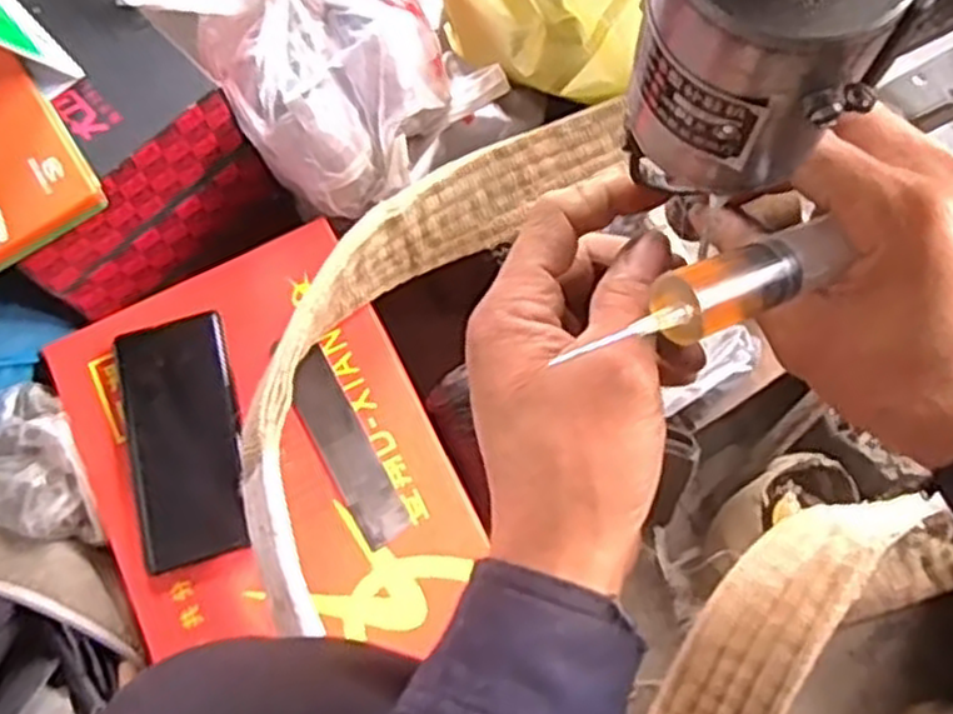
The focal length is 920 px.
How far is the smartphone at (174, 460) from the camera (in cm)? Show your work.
Edges: (167, 323), (202, 563)
Real size parallel to the image plane ≈ 16.1 cm
Size in the image = √((202 - 167)² + (563 - 323)²) = 243 px
Distance from the camera = focal length × real size / size in the image = 920 × 16.1 / 243 = 61.0 cm
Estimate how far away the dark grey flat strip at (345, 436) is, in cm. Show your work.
Edges: (301, 364), (393, 540)
Real size parallel to the image plane ≈ 13.3 cm
Size in the image = √((393 - 301)² + (540 - 364)²) = 199 px
Distance from the camera = focal length × real size / size in the image = 920 × 13.3 / 199 = 61.5 cm
